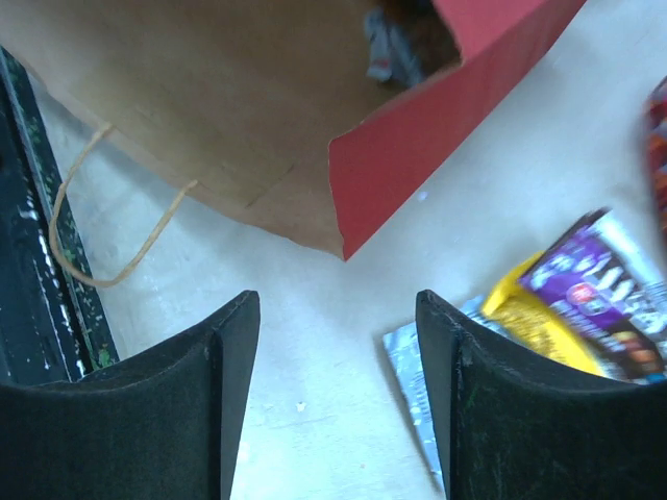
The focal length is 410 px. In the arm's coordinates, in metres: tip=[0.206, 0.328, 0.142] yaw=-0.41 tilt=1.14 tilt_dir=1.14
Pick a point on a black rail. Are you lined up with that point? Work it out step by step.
Black rail: at (31, 260)
Spot straight below the gripper: (333, 325)
Offset right in the picture ≈ -0.201 m
Offset up in the picture ≈ 0.043 m
Picture right, in the arm's axes = (cos(yaw), sin(yaw)) = (cos(-0.41), sin(-0.41)) = (0.917, -0.399)
Picture up, in the arm's axes = (-sin(yaw), cos(yaw)) = (0.399, 0.917)
Move = offset right · picture right + offset up · picture up = -0.201 · (0.917, -0.399) + 0.043 · (0.399, 0.917) = (-0.167, 0.120) m
New position = tip + move = (0.206, 0.328) + (-0.167, 0.120) = (0.039, 0.448) m
Distance to move = √((-0.167)² + 0.120²) = 0.206 m
Lined up (within 0.02 m)? 0.206 ≥ 0.02, so no
